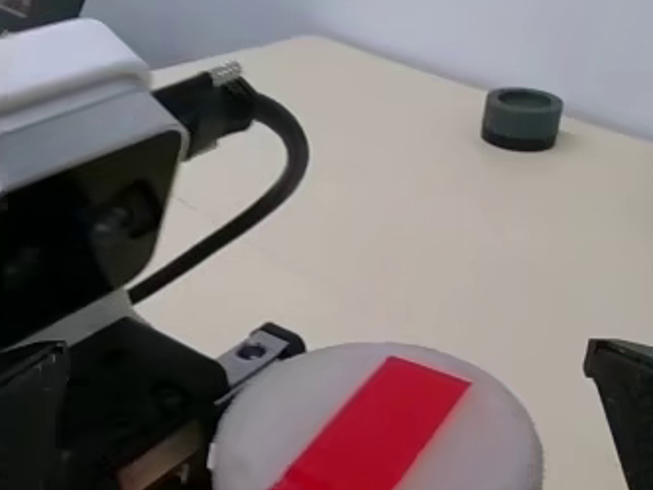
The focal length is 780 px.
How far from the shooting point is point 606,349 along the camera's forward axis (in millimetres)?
101

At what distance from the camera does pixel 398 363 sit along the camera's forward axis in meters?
0.10

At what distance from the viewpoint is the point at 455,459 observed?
0.293 feet

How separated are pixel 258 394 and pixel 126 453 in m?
0.04

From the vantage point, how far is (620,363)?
9.7 centimetres

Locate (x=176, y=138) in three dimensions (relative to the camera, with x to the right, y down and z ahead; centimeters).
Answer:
(-2.5, -1.8, 12.9)

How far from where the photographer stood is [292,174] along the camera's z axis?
19.4cm

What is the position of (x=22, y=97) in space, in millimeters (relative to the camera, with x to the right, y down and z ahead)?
(-45, -22, 113)

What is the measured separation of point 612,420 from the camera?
0.322 ft

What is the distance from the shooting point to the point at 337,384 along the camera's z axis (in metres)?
0.10

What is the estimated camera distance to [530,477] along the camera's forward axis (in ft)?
0.30

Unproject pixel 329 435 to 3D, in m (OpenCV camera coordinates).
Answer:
(0.000, 0.023, 0.092)

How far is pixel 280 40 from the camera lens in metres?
1.00
